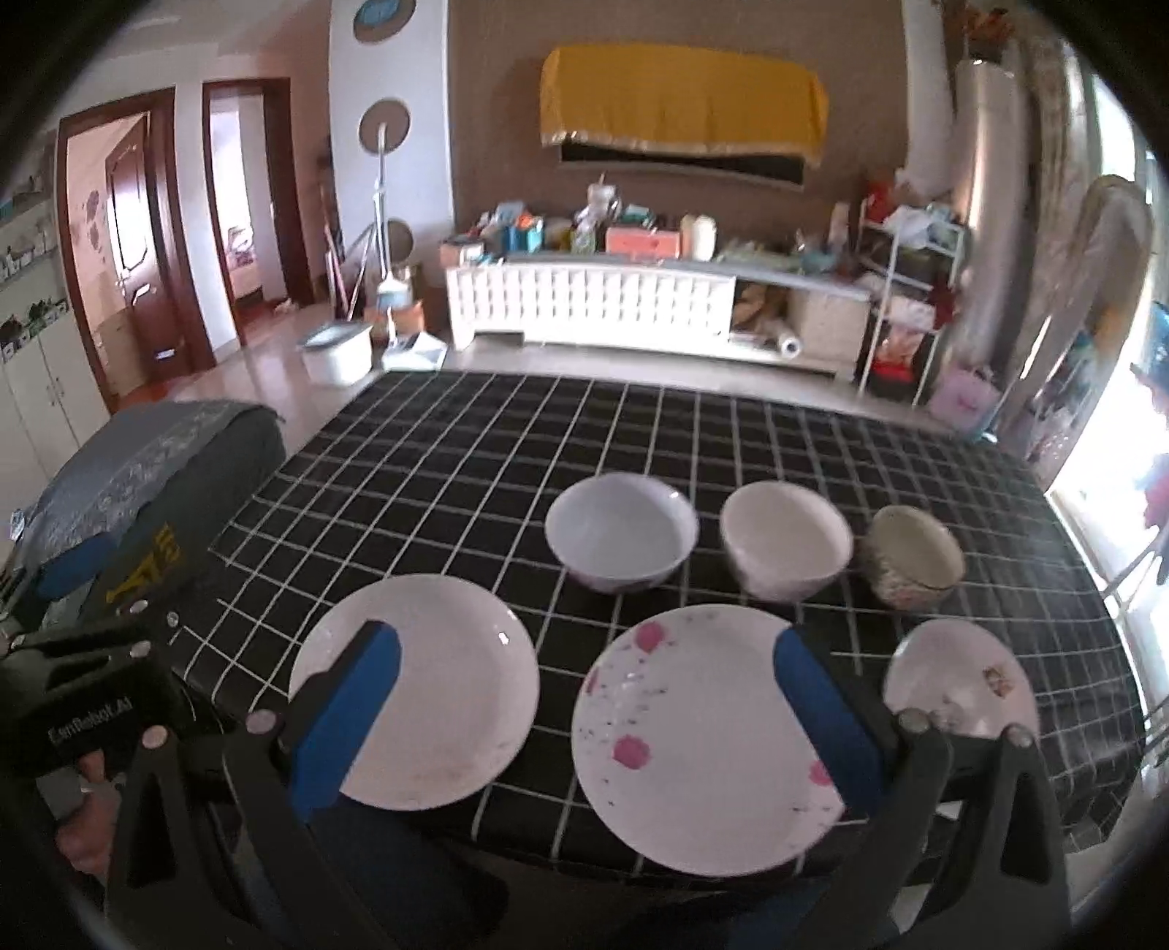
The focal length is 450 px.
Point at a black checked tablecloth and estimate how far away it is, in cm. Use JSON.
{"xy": [468, 468], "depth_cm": 45.4}
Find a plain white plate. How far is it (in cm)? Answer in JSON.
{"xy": [439, 680], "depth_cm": 26.8}
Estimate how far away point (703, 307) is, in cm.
150.6
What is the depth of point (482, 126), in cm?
137.2
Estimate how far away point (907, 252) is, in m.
1.126
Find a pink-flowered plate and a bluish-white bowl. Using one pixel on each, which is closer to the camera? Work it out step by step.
Pink-flowered plate: pixel (702, 739), depth ≈ 23.8 cm
Bluish-white bowl: pixel (622, 530), depth ≈ 35.6 cm
Comparison: 23.8 < 35.6
Closer to the camera: pink-flowered plate
